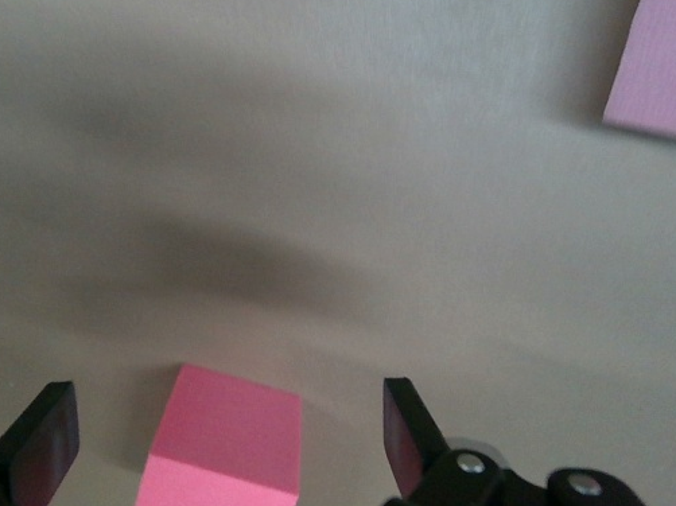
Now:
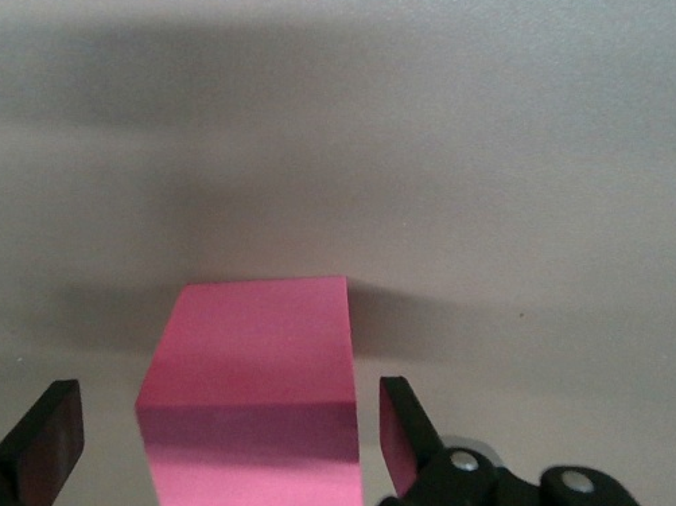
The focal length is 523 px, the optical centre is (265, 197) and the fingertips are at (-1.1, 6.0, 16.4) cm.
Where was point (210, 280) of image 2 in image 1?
[203, 366]
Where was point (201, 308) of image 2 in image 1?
[196, 387]
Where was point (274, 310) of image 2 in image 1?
[246, 407]
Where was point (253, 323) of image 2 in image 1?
[230, 413]
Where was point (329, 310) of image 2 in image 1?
[286, 420]
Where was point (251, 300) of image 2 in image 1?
[233, 393]
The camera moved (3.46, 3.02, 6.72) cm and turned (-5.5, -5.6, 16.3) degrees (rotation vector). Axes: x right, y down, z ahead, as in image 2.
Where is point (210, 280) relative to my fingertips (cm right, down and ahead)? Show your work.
Same point in image 1: (203, 366)
Lens distortion: small
With the camera's turn undone = (203, 366) rotated by (5.5, 5.6, -16.3) degrees = (296, 315)
Parallax in x = 296 - 210 = 86 px
Pixels from centre = 296 - 265 = 31 px
Depth = (focal length * move right - pixels from centre * move ahead) / parallax = (523 * 3.46 - 31 * 6.72) / 86 = (1809.58 - 208.32) / 86 = 1601.26 / 86 = 18.6 cm
Right of the camera = (x - centre x) * depth / focal length = (210 - 265) * 18.6 / 523 = -2.0 cm
Down from the camera = (y - centre y) * depth / focal length = (280 - 197) * 18.6 / 523 = 3.0 cm
From the fingertips = (right, down, depth) - fingertips = (-2.0, 3.0, 18.6) - (-1.1, 6.0, 16.4) = (-0.9, -3.0, 2.2) cm
Is that point where the fingertips would close? no
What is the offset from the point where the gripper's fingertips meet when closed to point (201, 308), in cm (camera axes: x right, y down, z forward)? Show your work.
Same point in image 1: (196, 387)
Lens distortion: small
With the camera's turn undone = (196, 387) rotated by (5.5, 5.6, -16.3) degrees = (295, 336)
Parallax in x = 295 - 201 = 94 px
Pixels from centre = 295 - 265 = 30 px
Depth = (focal length * move right - pixels from centre * move ahead) / parallax = (523 * 3.46 - 30 * 6.72) / 94 = (1809.58 - 201.6) / 94 = 1607.98 / 94 = 17.1 cm
Right of the camera = (x - centre x) * depth / focal length = (201 - 265) * 17.1 / 523 = -2.1 cm
Down from the camera = (y - centre y) * depth / focal length = (308 - 197) * 17.1 / 523 = 3.6 cm
From the fingertips = (right, down, depth) - fingertips = (-2.1, 3.6, 17.1) - (-1.1, 6.0, 16.4) = (-1.0, -2.4, 0.7) cm
Is that point where the fingertips would close? no
